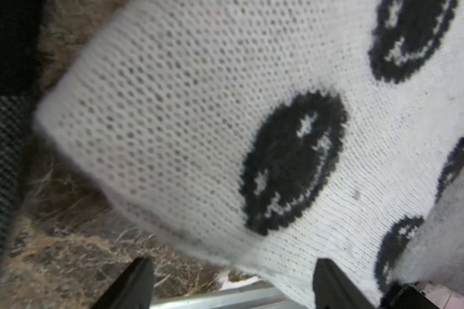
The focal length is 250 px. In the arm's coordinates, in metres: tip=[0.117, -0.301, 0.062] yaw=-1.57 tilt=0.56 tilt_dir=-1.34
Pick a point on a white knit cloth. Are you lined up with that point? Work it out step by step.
White knit cloth: at (274, 109)
Where the gripper would land: (222, 253)
Error right in the image: about 0.022 m
Error up in the image: about 0.054 m
Image right, in the arm's axes = (cos(yaw), sin(yaw)) = (cos(-1.57), sin(-1.57)) = (0.001, -1.000)
Image up, in the arm's axes = (-sin(yaw), cos(yaw)) = (1.000, 0.001)
Move = error right * image right + error up * image up = 0.022 * (0.001, -1.000) + 0.054 * (1.000, 0.001) = (0.054, -0.022) m
New position = tip + move = (0.117, -0.301) + (0.054, -0.022) = (0.171, -0.323) m
Distance to move = sqrt(0.054^2 + (-0.022)^2) = 0.058 m
Lined up (within 0.02 m)? 0.058 >= 0.02, so no
